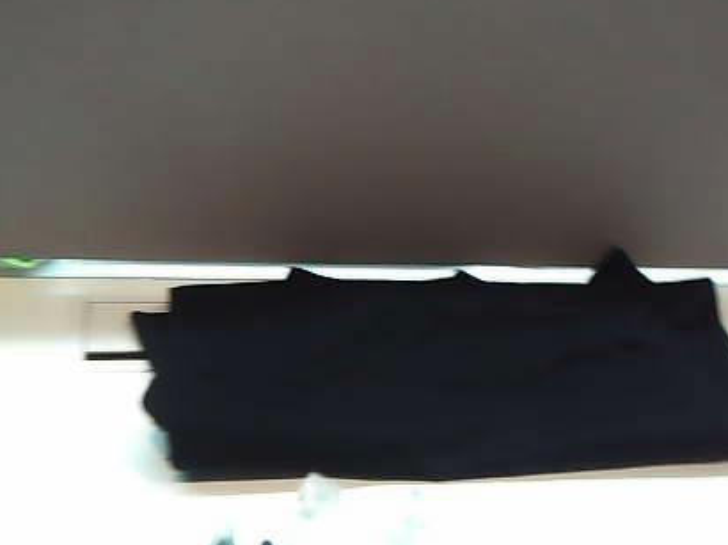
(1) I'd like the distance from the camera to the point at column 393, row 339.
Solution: About 640 mm.
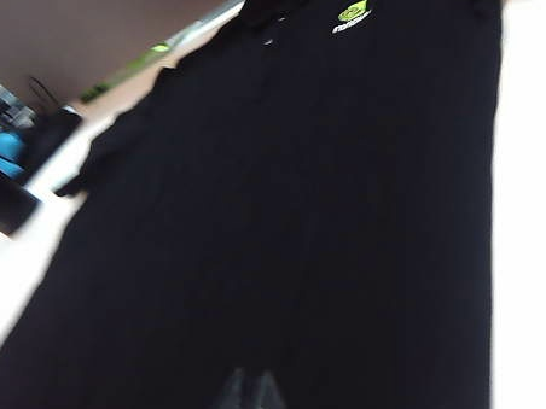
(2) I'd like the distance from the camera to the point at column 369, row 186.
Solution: About 314 mm.
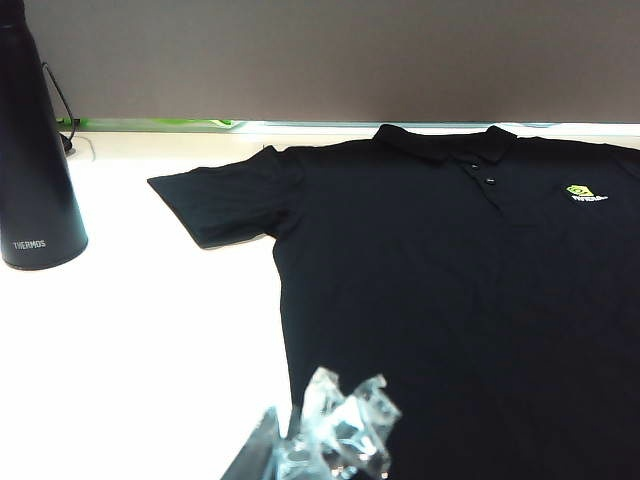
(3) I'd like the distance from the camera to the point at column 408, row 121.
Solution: About 682 mm.
